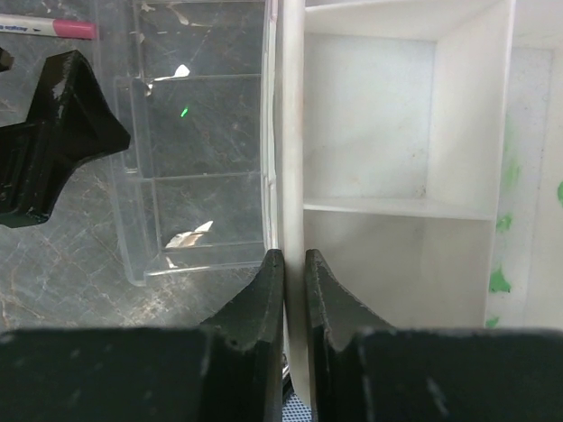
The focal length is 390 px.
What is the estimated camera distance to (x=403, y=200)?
0.699 feet

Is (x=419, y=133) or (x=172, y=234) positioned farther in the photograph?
(x=172, y=234)

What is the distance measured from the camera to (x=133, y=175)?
1.121 feet

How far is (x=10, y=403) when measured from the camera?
3.1cm

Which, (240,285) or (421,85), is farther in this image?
(240,285)

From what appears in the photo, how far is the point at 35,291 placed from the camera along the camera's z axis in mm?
348

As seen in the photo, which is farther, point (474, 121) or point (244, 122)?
point (244, 122)

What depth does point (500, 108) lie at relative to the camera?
0.17 m

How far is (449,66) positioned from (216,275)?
25.6 cm

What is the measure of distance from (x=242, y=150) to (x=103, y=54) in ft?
0.45

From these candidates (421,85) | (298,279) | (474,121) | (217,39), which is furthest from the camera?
(217,39)

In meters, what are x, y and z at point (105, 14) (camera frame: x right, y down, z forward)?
(-0.143, -0.159, 0.322)

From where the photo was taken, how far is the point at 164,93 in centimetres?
33.4

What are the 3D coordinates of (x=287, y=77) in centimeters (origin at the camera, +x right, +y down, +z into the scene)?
(0.2, -4.2, 12.4)

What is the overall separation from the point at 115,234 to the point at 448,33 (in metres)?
0.30

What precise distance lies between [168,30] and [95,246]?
0.20 metres

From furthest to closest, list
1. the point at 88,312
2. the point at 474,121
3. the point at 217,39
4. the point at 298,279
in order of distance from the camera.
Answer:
the point at 88,312, the point at 217,39, the point at 474,121, the point at 298,279

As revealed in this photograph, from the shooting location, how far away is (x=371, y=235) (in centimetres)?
20.9

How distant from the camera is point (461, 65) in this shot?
19.5 centimetres

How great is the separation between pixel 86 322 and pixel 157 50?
24.5cm

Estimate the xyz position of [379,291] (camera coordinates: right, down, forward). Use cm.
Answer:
(5.4, 4.4, 21.2)

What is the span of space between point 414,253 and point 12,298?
0.34 metres

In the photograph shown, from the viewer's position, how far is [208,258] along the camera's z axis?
0.36m
